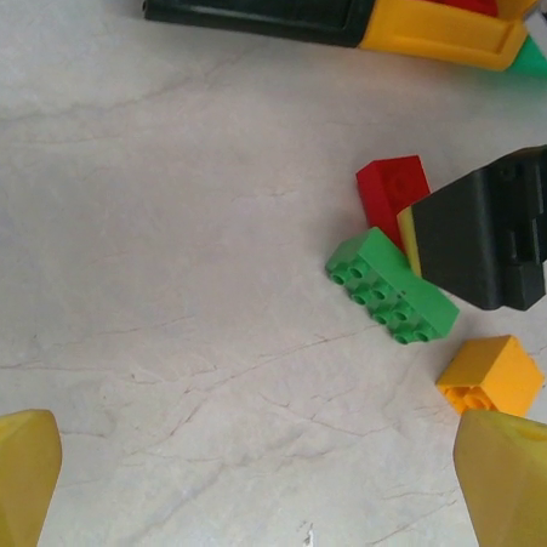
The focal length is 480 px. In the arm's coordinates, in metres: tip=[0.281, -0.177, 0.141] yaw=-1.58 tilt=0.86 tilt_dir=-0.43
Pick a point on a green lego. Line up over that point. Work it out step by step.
Green lego: pixel (366, 265)
Going straight down, the gripper lands at: (134, 423)
Offset right in the image ~ 0.101 m
Offset up in the image ~ 0.072 m
Image right, in the arm's axes = (cos(yaw), sin(yaw)) = (cos(-1.58), sin(-1.58)) = (-0.009, -1.000)
Image up, in the arm's axes = (-sin(yaw), cos(yaw)) = (1.000, -0.009)
Move = offset right * image right + offset up * image up = 0.101 * (-0.009, -1.000) + 0.072 * (1.000, -0.009) = (0.071, -0.102) m
Goal = tip + move = (0.281, -0.177) + (0.071, -0.102) = (0.352, -0.279) m
Length of the move = sqrt(0.071**2 + (-0.102)**2) = 0.124 m
Lined up already (within 0.02 m)? 0.124 >= 0.02, so no
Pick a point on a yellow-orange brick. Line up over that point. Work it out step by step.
Yellow-orange brick: pixel (491, 374)
Going straight down, the gripper lands at: (134, 423)
Offset right in the image ~ 0.173 m
Offset up in the image ~ 0.021 m
Image right, in the arm's axes = (cos(yaw), sin(yaw)) = (cos(-1.58), sin(-1.58)) = (-0.009, -1.000)
Image up, in the arm's axes = (-sin(yaw), cos(yaw)) = (1.000, -0.009)
Move = offset right * image right + offset up * image up = 0.173 * (-0.009, -1.000) + 0.021 * (1.000, -0.009) = (0.019, -0.173) m
Goal = tip + move = (0.281, -0.177) + (0.019, -0.173) = (0.300, -0.350) m
Length of the move = sqrt(0.019**2 + (-0.173)**2) = 0.174 m
Lined up already (within 0.02 m)? 0.174 >= 0.02, so no
